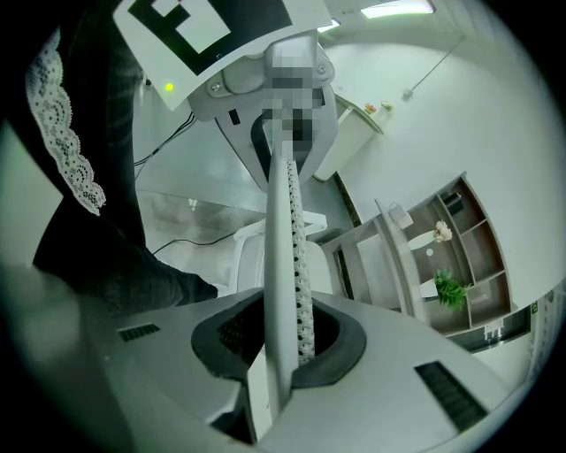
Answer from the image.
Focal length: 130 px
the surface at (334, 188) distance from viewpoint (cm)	144
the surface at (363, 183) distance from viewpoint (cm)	120
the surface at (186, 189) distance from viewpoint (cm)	62
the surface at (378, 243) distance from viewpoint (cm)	94
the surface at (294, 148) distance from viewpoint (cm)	11
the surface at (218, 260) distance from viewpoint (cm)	77
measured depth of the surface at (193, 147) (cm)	77
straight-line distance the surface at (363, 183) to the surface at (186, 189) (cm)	147
